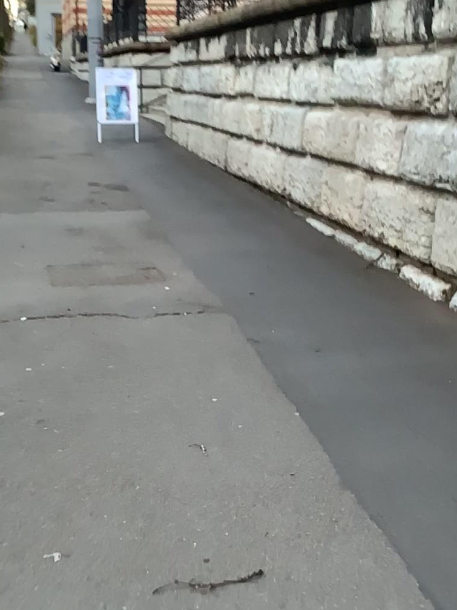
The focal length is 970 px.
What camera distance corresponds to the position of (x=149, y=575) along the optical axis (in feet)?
9.29

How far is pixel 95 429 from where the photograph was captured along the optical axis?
151 inches

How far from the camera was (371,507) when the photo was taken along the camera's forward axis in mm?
3217

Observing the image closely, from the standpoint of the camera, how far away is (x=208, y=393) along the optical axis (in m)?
4.23

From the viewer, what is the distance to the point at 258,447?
145 inches

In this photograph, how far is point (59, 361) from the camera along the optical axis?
4.57 m

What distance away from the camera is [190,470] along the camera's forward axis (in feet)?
11.4
